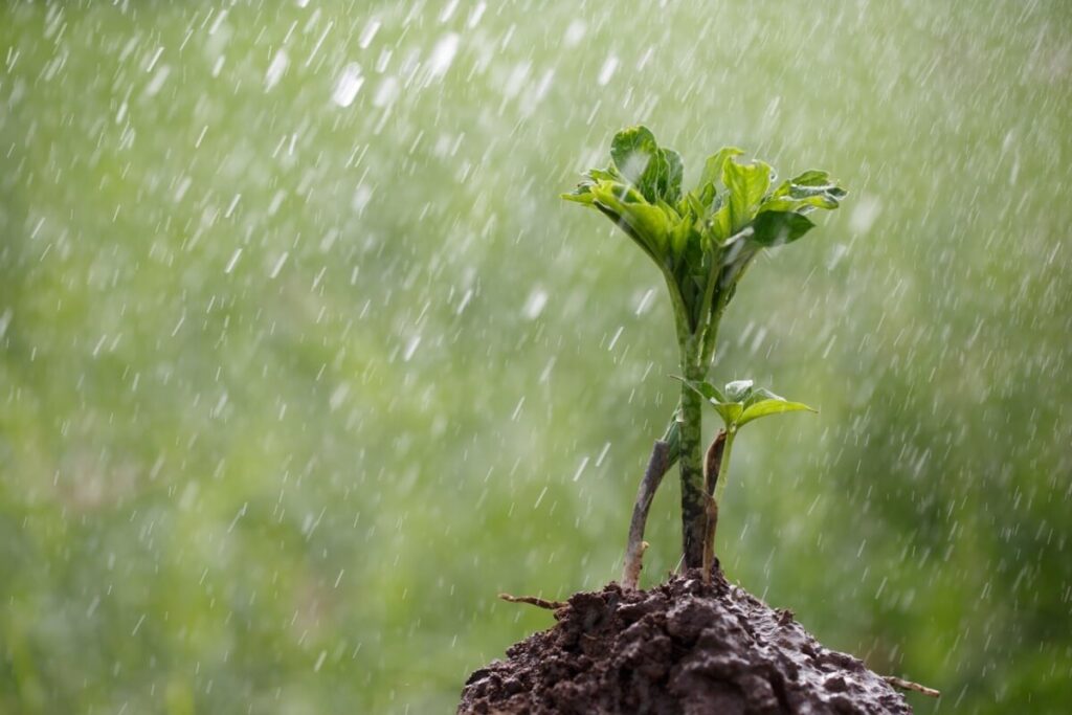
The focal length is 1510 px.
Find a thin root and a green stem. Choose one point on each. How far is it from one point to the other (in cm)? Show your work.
Thin root: pixel (535, 601), depth ≈ 65.2 cm
Green stem: pixel (724, 464), depth ≈ 62.2 cm
Difference across the image ≈ 10.0 cm
Depth difference = 65.2 - 62.2 = 3.0 cm
Straight-line distance = sqrt(difference across the image^2 + depth difference^2) = sqrt(10.0^2 + 3.0^2) = 10.4 cm
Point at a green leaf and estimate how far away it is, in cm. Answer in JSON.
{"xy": [805, 193], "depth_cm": 62.8}
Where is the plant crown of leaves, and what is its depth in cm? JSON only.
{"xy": [701, 211], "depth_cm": 62.6}
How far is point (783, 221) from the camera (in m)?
0.611
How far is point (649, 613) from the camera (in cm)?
58.8
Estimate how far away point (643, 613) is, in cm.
59.6
